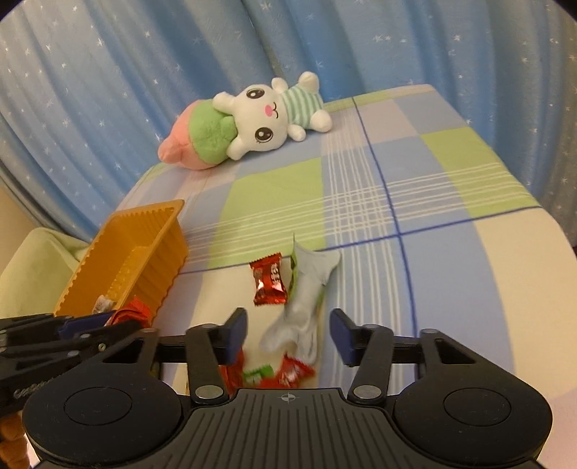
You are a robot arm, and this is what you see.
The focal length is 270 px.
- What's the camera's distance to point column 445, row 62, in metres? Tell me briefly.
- The camera is separated from point column 445, row 62 by 0.465 m.
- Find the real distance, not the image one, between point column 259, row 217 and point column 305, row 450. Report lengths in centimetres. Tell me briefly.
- Point column 305, row 450 lies at a distance from point column 259, row 217 of about 30.8 cm.
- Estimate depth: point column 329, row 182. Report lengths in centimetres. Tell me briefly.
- In camera coordinates, point column 329, row 182 has a depth of 32.6 cm.
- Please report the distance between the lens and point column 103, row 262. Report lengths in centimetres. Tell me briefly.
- Along the camera's viewing axis, point column 103, row 262 is 37.2 cm out.
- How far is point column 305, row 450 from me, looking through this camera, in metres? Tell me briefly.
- From the lens, point column 305, row 450 is about 0.040 m away.
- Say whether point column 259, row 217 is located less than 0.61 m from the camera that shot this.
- yes
